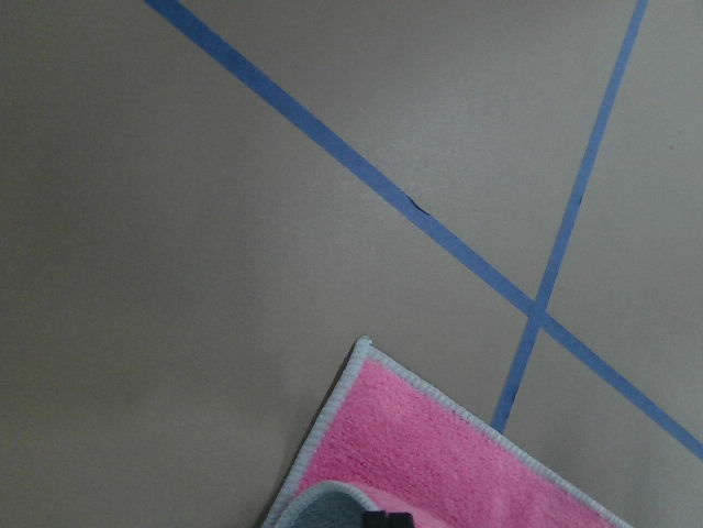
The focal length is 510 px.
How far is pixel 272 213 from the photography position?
217mm

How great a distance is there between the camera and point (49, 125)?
0.180m

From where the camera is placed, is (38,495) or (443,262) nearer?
(38,495)

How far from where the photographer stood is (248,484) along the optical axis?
199mm

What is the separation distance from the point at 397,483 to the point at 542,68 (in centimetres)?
25.5

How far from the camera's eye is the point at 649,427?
32.7cm

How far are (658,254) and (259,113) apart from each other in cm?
29.2

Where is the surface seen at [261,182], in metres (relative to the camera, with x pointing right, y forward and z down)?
(-0.038, 0.217, -0.036)

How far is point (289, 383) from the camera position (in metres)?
0.212

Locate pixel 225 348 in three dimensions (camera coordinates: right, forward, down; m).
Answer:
(-0.050, 0.202, 0.032)

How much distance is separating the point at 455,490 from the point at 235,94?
8.09 inches

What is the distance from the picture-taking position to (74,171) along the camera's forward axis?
18.2 cm

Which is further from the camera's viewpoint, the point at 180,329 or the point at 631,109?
the point at 631,109

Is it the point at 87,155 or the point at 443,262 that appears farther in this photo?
the point at 443,262

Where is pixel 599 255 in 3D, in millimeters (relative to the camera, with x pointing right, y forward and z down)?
(156, 321, -7)

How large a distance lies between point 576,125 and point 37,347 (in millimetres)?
315

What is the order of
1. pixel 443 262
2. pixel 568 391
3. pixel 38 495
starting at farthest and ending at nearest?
pixel 568 391, pixel 443 262, pixel 38 495

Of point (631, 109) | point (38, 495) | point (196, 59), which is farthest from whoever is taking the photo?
point (631, 109)

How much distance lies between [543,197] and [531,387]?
0.363ft

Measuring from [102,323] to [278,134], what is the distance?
0.344 ft

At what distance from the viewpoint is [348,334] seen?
22.8 cm

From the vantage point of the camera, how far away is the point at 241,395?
202mm

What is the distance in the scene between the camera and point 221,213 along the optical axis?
0.207 meters
